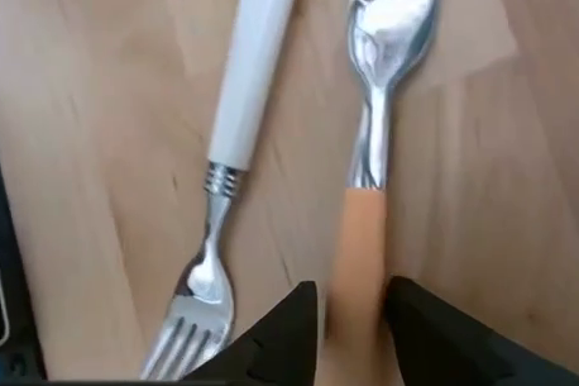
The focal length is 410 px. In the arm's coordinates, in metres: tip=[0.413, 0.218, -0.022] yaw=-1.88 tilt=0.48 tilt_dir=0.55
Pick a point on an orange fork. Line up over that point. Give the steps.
Orange fork: pixel (355, 236)
Where the gripper would land: (361, 294)
Offset right in the picture ≈ 0.004 m
Offset up in the picture ≈ 0.017 m
Picture right, in the arm's axes = (cos(yaw), sin(yaw)) = (cos(-1.88), sin(-1.88)) = (-0.304, -0.953)
Picture up, in the arm's axes = (-sin(yaw), cos(yaw)) = (0.953, -0.304)
Move = offset right · picture right + offset up · picture up = 0.004 · (-0.304, -0.953) + 0.017 · (0.953, -0.304) = (0.015, -0.009) m
Target = tip + move = (0.413, 0.218) + (0.015, -0.009) = (0.428, 0.209) m
Length of the move = √(0.015² + (-0.009)²) = 0.017 m
Already lined up (within 0.02 m)? 0.017 < 0.02, so yes
